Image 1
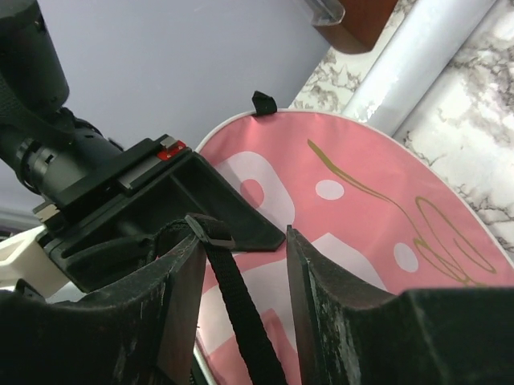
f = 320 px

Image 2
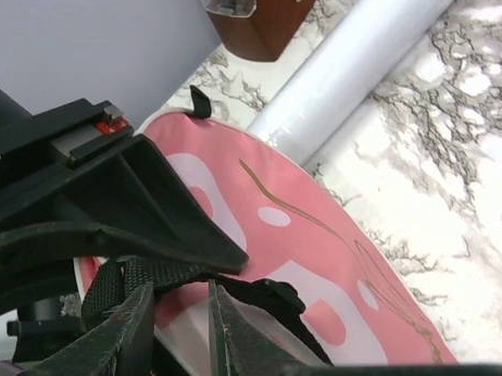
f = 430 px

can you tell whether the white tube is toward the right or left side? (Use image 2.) right
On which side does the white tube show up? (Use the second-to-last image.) right
